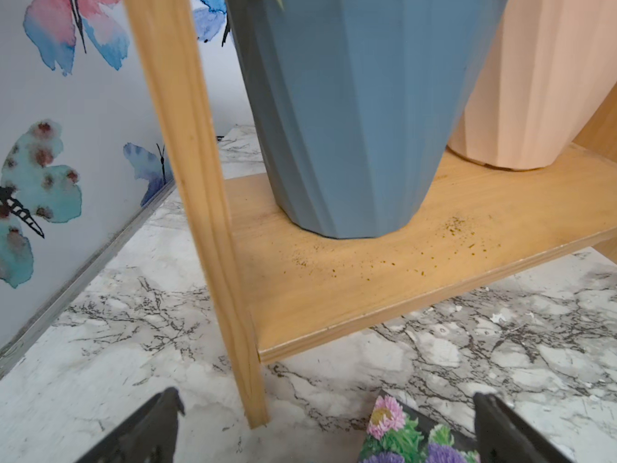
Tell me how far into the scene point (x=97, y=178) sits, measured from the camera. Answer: about 38.9 centimeters
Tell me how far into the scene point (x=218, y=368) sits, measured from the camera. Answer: about 21.1 centimeters
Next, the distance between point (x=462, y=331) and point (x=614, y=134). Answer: about 22.1 centimeters
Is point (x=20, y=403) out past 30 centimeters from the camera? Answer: no
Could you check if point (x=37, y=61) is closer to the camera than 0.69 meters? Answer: yes
